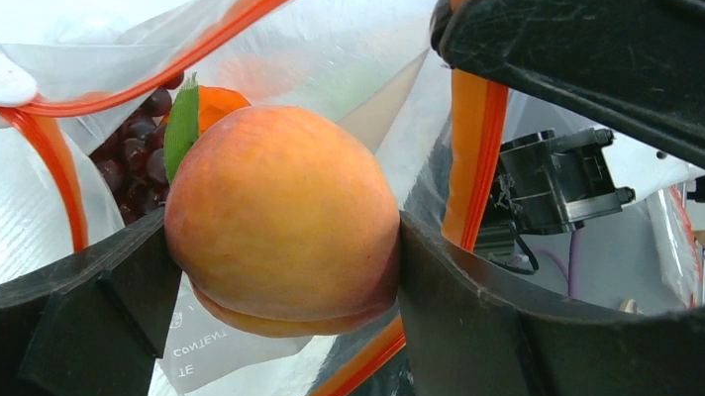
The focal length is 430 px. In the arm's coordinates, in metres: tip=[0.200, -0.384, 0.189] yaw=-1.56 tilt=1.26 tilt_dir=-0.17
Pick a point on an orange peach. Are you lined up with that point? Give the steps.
Orange peach: pixel (282, 219)
Going straight down, the gripper lands at: (287, 216)
Error right in the image ≈ -0.019 m
Error up in the image ≈ -0.009 m
Image right, in the arm's axes = (cos(yaw), sin(yaw)) = (cos(-1.56), sin(-1.56)) = (0.011, -1.000)
Image up, in the arm's axes = (-sin(yaw), cos(yaw)) = (1.000, 0.011)
Move = error right · image right + error up · image up = -0.019 · (0.011, -1.000) + (-0.009) · (1.000, 0.011) = (-0.009, 0.019) m
Goal = tip + move = (0.200, -0.384) + (-0.009, 0.019) = (0.191, -0.365) m
Distance to move = √((-0.009)² + 0.019²) = 0.021 m
Lined up (within 0.02 m)? 0.021 ≥ 0.02, so no
